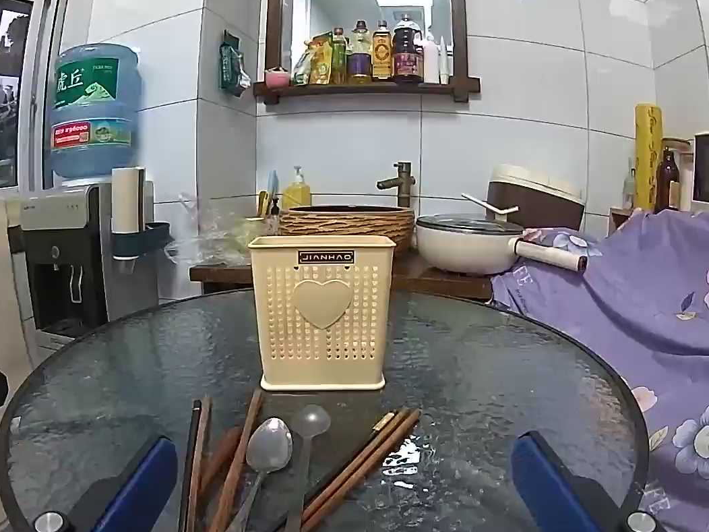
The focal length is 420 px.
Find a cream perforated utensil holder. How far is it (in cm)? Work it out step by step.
Location: (321, 291)
Edges: (256, 313), (387, 311)
Size in pixels = √((387 − 256)² + (313 − 311)²) = 131 px
True size ≈ 13.2 cm
Depth = focal length × true size ÷ size in pixels = 420 × 13.2 ÷ 131 = 42.3 cm
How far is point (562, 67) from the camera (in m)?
1.107
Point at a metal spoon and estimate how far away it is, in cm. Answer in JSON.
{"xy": [269, 450], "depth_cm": 31.7}
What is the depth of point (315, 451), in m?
0.340
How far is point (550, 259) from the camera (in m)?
0.859
